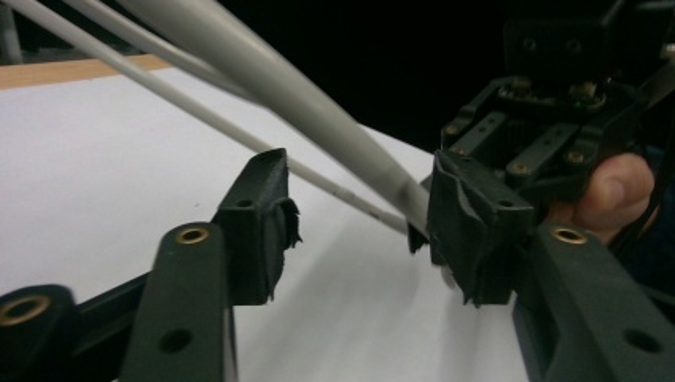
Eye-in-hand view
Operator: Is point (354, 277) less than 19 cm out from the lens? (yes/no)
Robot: no
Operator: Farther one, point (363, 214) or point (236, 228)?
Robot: point (363, 214)
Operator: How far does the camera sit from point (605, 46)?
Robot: 15.5 cm
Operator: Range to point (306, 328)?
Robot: 20.4 cm
